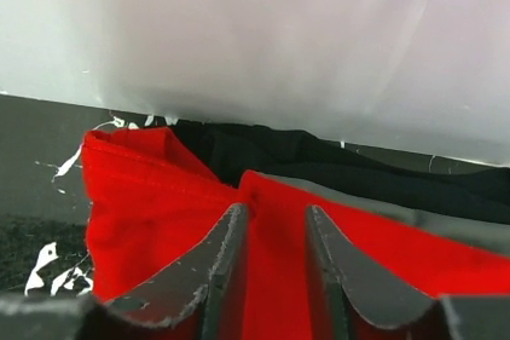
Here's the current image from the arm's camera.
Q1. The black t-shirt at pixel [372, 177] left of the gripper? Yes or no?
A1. no

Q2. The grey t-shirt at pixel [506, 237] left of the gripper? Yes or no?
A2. no

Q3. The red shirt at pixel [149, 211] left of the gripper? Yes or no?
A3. yes

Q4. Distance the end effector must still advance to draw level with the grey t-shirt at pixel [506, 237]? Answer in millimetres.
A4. 43 millimetres

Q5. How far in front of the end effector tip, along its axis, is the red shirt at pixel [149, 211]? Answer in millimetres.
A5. 17 millimetres

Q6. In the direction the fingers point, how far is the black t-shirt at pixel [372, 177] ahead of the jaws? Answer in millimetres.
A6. 68 millimetres

